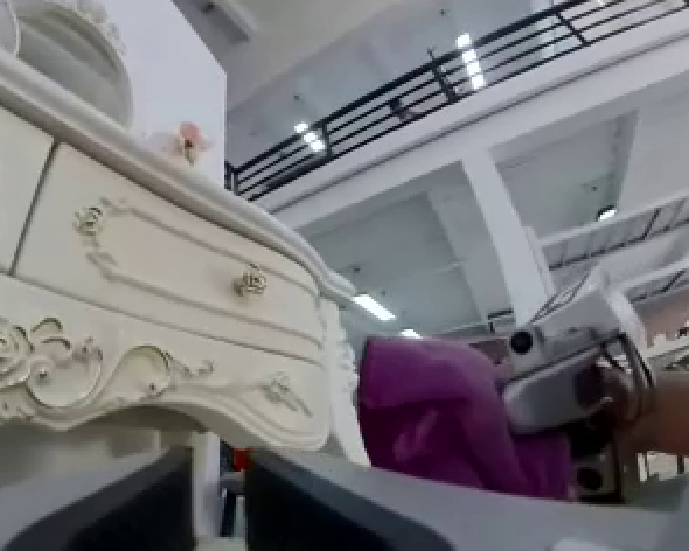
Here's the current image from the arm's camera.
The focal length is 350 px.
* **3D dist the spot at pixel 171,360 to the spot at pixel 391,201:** 118.2 inches
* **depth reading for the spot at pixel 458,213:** 142.6 inches
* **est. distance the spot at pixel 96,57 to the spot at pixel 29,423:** 40.7 inches
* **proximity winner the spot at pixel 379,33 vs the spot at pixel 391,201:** the spot at pixel 391,201
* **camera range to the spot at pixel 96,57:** 28.3 inches
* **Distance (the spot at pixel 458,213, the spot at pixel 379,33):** 93.3 inches
